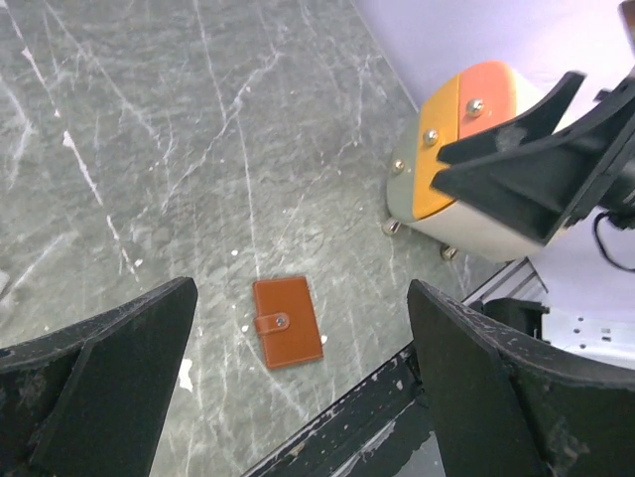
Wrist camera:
**Question:** Camera distance of pixel (24, 314)?
1. 0.369 m
2. 0.769 m
**Answer:** 1

**Question:** Which of these two is further from the camera: pixel (406, 102), pixel (220, 279)?
1. pixel (220, 279)
2. pixel (406, 102)
**Answer:** 2

**Question:** I want to know how far pixel (48, 232) is from the camera.
1. 0.401 m
2. 0.197 m
**Answer:** 1

